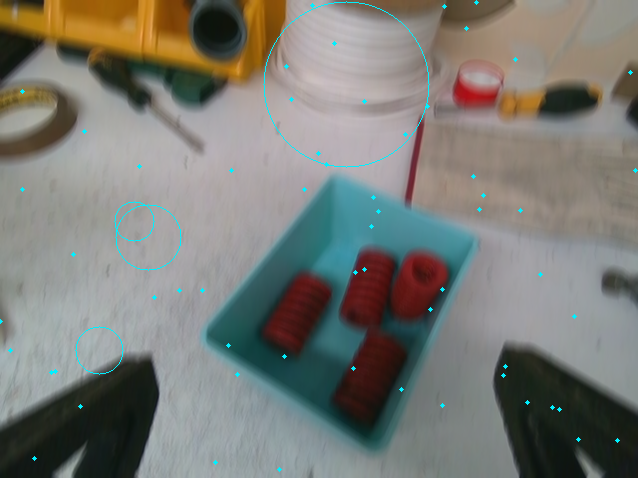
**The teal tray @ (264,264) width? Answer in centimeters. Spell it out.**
Eleven centimetres

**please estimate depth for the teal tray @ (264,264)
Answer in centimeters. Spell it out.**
Twenty-three centimetres

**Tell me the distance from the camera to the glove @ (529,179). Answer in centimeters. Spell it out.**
Thirty-four centimetres

